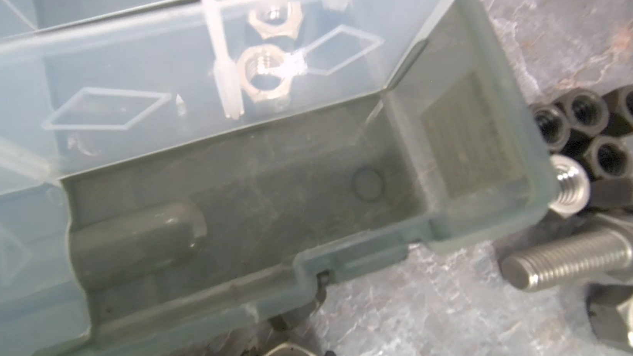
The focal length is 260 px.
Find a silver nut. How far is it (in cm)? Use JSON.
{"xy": [261, 61], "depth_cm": 7.8}
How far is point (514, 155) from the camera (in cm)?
7.2
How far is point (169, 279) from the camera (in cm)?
10.2
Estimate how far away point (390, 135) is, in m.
0.117
